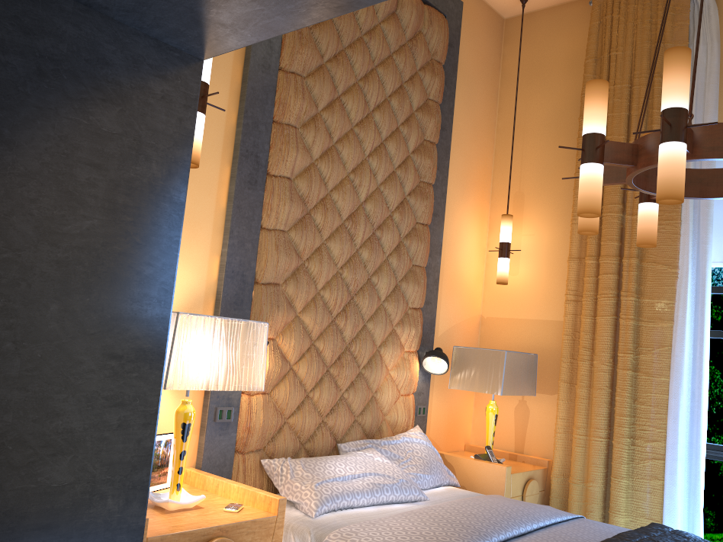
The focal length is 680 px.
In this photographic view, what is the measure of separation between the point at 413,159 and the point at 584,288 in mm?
1477

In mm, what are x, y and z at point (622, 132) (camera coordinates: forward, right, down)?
(4650, 1803, -958)

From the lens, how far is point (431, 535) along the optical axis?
291 cm

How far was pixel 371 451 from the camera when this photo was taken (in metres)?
3.93

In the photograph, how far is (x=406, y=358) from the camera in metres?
4.52

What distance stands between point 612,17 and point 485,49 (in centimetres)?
100

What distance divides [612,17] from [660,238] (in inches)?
65.9

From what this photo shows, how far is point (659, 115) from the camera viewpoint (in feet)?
14.9

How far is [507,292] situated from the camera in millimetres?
5273

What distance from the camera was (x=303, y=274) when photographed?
378cm

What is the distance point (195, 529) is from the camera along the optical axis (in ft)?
8.28

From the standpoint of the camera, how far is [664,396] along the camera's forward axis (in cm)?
427

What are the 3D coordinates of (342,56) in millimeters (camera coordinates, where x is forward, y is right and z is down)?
(4028, -115, -1276)

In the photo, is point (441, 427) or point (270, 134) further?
point (441, 427)

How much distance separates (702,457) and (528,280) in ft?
5.61

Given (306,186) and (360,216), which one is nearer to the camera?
(306,186)

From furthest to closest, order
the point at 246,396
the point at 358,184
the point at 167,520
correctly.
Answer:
1. the point at 358,184
2. the point at 246,396
3. the point at 167,520

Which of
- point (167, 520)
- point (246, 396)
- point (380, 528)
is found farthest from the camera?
point (246, 396)

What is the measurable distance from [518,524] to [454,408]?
6.21 ft

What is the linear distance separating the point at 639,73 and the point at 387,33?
1787mm

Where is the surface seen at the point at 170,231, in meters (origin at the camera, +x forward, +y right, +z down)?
(1.81, -0.51, -0.11)

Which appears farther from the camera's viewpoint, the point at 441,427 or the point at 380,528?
the point at 441,427

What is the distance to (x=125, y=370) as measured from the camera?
1707mm
